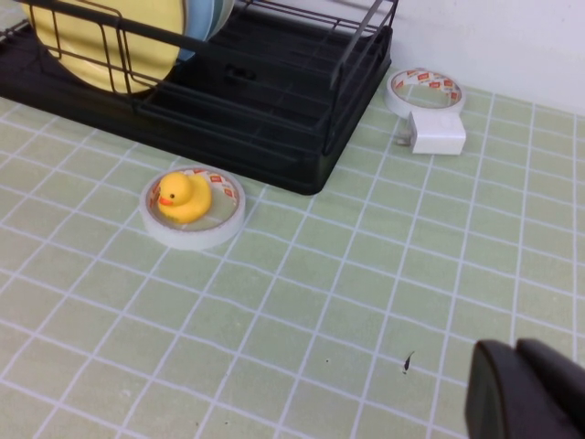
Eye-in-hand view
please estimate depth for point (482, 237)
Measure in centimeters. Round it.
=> Looks like 53 cm.
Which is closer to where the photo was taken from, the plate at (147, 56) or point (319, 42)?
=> The plate at (147, 56) is closer.
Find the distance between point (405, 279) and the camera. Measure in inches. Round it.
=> I'd estimate 19 in.
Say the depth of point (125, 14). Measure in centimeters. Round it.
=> Close to 58 cm.
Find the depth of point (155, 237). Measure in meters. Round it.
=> Maybe 0.49 m.
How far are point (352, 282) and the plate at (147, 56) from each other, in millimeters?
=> I'd say 311 mm.
